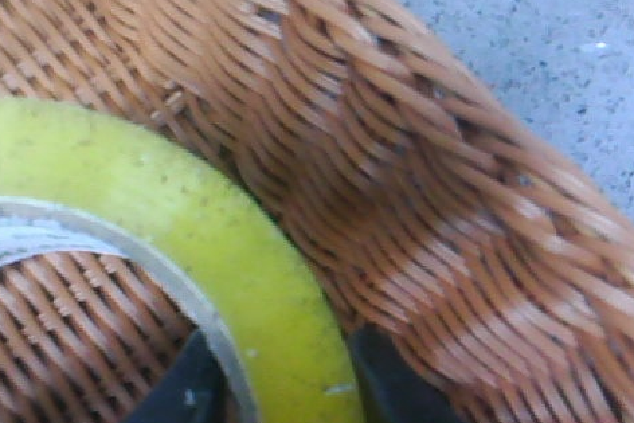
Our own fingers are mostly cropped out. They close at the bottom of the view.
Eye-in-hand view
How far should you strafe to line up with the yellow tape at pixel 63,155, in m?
0.031 left
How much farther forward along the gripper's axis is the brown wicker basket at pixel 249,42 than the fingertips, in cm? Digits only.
5.5
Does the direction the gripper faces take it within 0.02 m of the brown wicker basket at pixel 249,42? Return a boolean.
False
